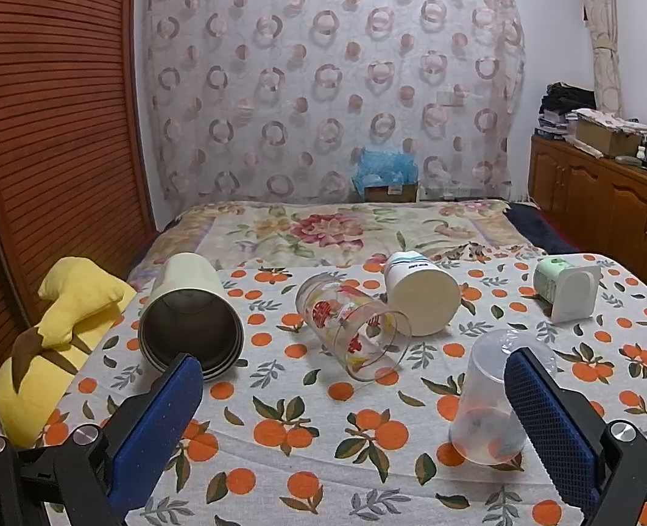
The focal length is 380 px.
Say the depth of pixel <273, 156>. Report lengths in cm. The camera is 216.4cm from pixel <273, 156>.
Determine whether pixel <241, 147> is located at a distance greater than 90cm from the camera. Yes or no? Yes
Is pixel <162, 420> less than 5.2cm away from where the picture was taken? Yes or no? No
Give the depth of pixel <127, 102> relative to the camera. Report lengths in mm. 1111mm from the camera.
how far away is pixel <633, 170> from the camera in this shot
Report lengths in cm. Its depth is about 119.8cm.
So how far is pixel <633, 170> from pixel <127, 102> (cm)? I get 207.5cm.
